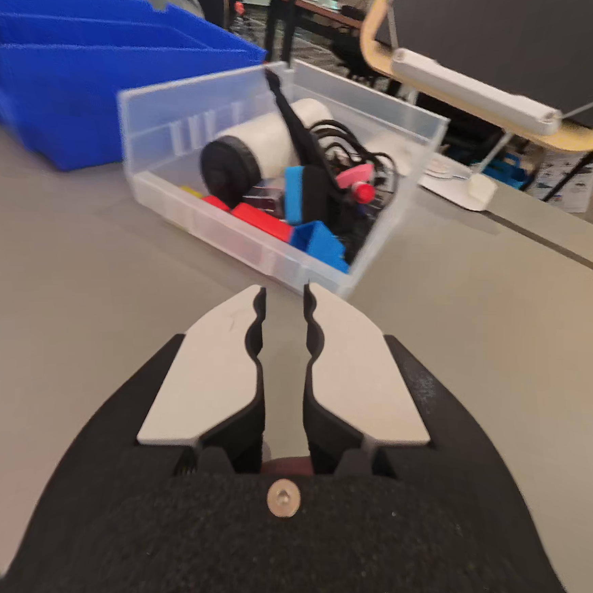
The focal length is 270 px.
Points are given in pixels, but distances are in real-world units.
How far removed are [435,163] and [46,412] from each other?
2.029ft

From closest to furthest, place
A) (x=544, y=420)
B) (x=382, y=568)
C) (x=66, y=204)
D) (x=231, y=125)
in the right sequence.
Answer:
(x=382, y=568) < (x=544, y=420) < (x=66, y=204) < (x=231, y=125)

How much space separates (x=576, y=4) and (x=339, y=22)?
2.190 m

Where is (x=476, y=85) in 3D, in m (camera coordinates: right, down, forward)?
(0.211, -0.247, 0.345)

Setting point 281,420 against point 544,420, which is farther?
point 544,420

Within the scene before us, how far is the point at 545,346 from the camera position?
28.1 cm

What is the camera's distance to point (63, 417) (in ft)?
0.491

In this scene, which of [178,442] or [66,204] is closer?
[178,442]

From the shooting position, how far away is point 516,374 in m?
0.249

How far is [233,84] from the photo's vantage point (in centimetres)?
29.0

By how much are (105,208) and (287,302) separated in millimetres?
202

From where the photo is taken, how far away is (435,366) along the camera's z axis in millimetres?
234

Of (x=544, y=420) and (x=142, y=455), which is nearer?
(x=142, y=455)

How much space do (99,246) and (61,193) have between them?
0.087 meters

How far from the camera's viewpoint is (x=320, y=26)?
2097 mm

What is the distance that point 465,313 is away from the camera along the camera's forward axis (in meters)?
0.286

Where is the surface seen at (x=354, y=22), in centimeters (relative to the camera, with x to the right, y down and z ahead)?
(36.3, -175.9, 187.0)

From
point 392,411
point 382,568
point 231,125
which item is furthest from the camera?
point 231,125

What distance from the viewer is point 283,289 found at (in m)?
0.252

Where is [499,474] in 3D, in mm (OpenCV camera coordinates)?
(42, 37, 57)

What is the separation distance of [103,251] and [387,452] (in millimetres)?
265

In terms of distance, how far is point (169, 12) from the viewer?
42.4 cm

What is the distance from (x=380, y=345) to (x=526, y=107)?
0.406 meters
